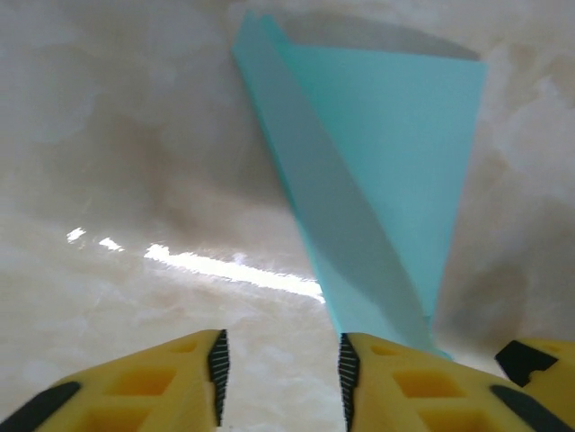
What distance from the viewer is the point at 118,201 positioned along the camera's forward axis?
0.11m

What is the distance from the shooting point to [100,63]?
0.326 ft

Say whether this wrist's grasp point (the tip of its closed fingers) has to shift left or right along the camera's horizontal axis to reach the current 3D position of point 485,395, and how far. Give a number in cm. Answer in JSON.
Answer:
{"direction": "right", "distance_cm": 3.5}

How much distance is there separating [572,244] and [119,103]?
0.18m

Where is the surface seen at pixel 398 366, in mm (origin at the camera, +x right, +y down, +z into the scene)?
(23, 30, 71)

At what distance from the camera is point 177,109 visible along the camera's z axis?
107 millimetres

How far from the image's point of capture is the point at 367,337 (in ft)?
0.28

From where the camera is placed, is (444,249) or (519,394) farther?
(444,249)

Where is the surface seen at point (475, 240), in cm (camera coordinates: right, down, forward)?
(7.8, 0.9, 14.0)

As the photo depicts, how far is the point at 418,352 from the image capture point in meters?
0.08

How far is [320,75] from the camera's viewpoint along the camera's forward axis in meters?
0.11

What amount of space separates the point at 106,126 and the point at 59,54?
0.02 metres

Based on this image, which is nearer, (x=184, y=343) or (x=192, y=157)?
(x=184, y=343)

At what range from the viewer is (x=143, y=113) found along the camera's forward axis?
10.6 centimetres

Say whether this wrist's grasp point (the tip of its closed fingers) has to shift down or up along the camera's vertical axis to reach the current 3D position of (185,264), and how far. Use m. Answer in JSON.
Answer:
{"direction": "up", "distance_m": 0.018}

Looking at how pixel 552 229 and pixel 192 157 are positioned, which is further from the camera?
pixel 552 229

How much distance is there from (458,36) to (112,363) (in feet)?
0.43

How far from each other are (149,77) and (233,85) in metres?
0.02

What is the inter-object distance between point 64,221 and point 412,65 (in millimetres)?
123

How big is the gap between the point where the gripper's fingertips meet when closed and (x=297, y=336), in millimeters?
53

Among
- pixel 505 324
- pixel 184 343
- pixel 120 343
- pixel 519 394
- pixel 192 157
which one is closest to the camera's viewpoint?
pixel 519 394

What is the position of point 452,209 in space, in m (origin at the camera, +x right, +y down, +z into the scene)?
(0.064, -0.004, 0.133)

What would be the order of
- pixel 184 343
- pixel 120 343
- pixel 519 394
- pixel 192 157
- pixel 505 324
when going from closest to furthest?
pixel 519 394 < pixel 184 343 < pixel 192 157 < pixel 120 343 < pixel 505 324

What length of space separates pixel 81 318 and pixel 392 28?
14.4 cm

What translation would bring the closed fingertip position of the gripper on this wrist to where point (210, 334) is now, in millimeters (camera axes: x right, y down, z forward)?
(-18, -6, -8)

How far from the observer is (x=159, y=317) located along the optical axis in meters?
0.13

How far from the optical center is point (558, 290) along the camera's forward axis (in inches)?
6.17
